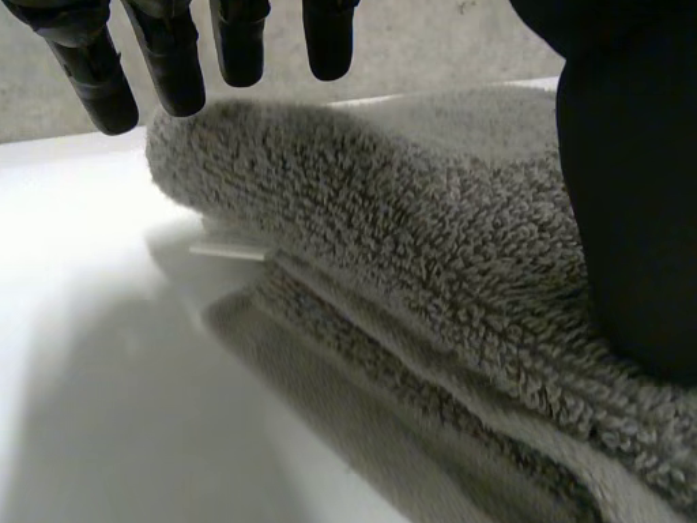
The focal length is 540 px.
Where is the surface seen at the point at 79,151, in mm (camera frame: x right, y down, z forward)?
(-244, -99, 487)

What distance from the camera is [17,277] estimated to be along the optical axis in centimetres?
29.5

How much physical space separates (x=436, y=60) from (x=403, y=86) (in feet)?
0.202

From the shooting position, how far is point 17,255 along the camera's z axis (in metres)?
0.314

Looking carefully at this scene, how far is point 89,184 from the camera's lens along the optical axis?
1.309ft

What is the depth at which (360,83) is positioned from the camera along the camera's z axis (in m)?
0.713

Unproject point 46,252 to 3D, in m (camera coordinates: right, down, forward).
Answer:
(-0.181, -0.005, 0.319)

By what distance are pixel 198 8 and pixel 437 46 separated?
1.075 ft

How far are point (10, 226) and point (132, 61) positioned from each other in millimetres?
307

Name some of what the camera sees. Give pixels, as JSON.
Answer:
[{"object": "layered towel", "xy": [417, 263]}]

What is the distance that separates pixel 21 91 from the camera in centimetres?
54.6

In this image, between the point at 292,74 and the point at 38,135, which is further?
the point at 292,74

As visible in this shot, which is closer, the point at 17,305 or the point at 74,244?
the point at 17,305

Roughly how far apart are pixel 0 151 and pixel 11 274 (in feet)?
0.897

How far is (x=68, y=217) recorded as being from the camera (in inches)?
14.05

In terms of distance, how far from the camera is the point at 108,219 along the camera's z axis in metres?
0.355

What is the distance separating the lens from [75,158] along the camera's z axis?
1.520 feet

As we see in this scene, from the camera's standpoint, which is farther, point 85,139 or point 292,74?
point 292,74
